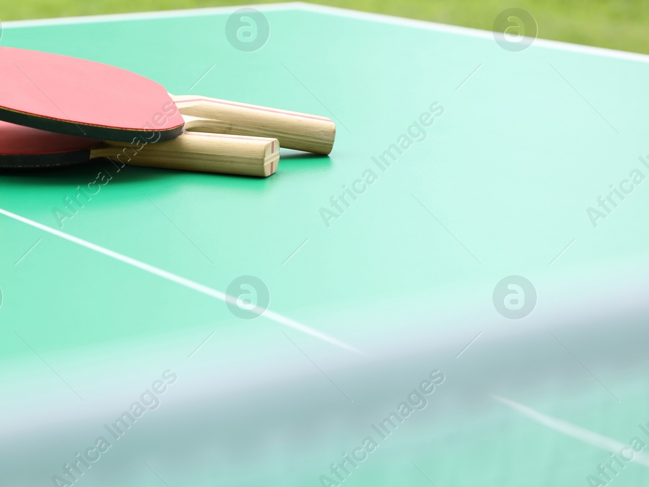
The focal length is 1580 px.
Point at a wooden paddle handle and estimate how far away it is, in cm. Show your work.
Position in the image: (199, 153)
Edges: (92, 151), (280, 155)
Size in the image = sqrt((280 - 92)**2 + (155 - 151)**2) = 188 px
Real size ~ 10.5 cm
Depth = focal length * real size / size in the image = 1580 * 10.5 / 188 = 88.2 cm
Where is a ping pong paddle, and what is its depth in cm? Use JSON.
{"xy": [97, 100], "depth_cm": 88.0}
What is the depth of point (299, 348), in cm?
67.6
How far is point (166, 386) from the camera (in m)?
0.655
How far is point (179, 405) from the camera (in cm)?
65.3
